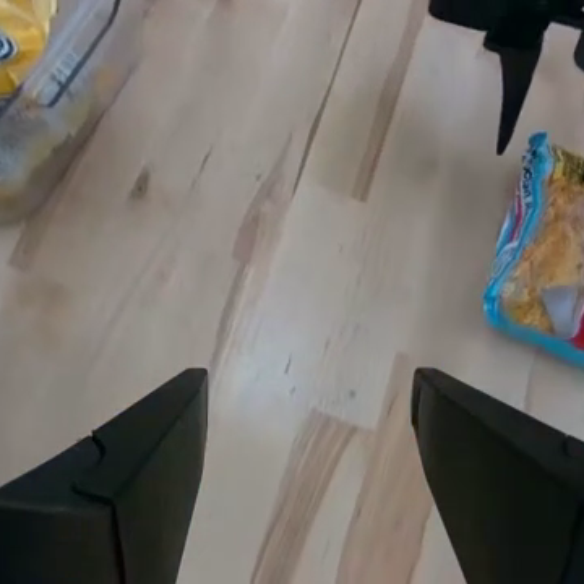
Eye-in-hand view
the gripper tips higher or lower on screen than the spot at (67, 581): higher
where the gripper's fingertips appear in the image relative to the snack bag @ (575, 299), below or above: below
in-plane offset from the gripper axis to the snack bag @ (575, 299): right 0.162 m, down 0.046 m
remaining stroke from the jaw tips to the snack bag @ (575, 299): 0.180 m
